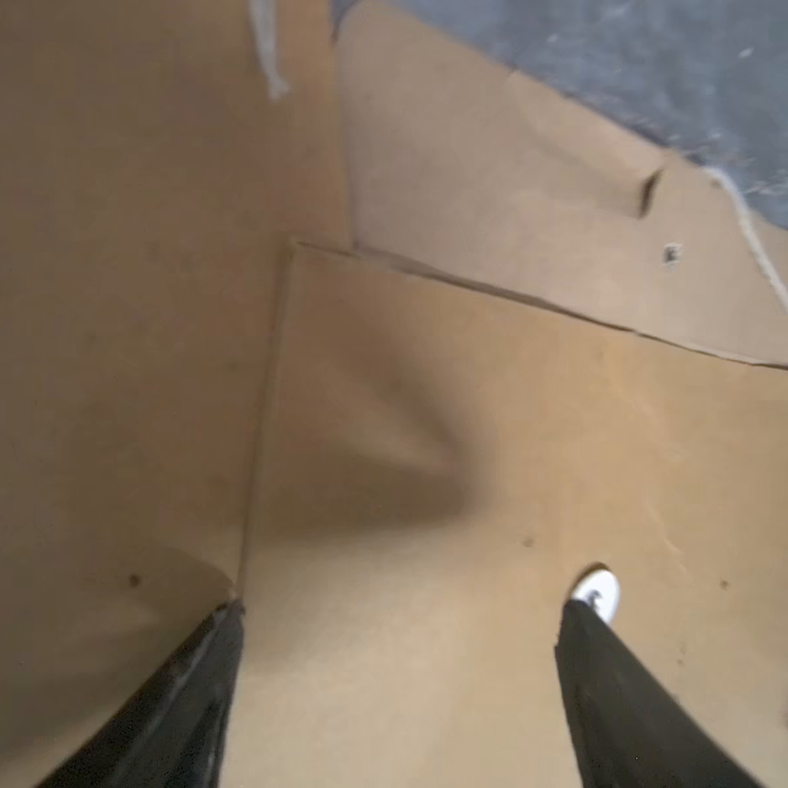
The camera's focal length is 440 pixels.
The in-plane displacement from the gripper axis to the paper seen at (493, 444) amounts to 2.6 centimetres to the right and 2.1 centimetres up.
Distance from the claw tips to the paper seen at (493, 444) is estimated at 4.9 centimetres.
